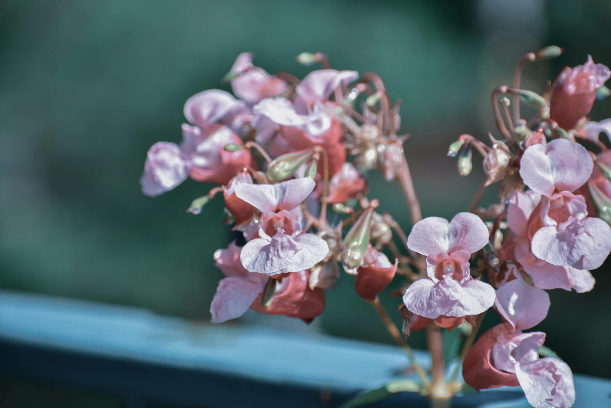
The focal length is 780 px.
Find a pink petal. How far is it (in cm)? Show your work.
Pixel: (448, 298)
Opposite edges: (403, 298), (495, 296)
Apparent size = √((495 − 403)² + (298 − 296)²) = 92 px
True size ≈ 2.5 cm
Depth = focal length × true size ÷ apparent size = 780 × 2.5 ÷ 92 = 21.2 cm
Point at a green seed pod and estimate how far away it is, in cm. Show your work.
Pixel: (287, 165)
Opposite edges: (267, 177), (313, 150)
Apparent size = √((313 − 267)² + (177 − 150)²) = 53 px
True size ≈ 1.6 cm
Depth = focal length × true size ÷ apparent size = 780 × 1.6 ÷ 53 = 23.5 cm
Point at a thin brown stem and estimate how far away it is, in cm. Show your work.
Pixel: (398, 338)
Opposite edges: (373, 299), (428, 383)
Apparent size = √((428 − 373)² + (383 − 299)²) = 100 px
True size ≈ 3.4 cm
Depth = focal length × true size ÷ apparent size = 780 × 3.4 ÷ 100 = 26.5 cm
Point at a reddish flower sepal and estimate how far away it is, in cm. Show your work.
Pixel: (294, 299)
Opposite edges: (252, 302), (324, 297)
Apparent size = √((324 − 252)² + (302 − 297)²) = 72 px
True size ≈ 2.2 cm
Depth = focal length × true size ÷ apparent size = 780 × 2.2 ÷ 72 = 23.8 cm
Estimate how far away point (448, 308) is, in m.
0.208
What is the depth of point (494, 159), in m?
0.223
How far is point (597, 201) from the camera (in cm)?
22.1
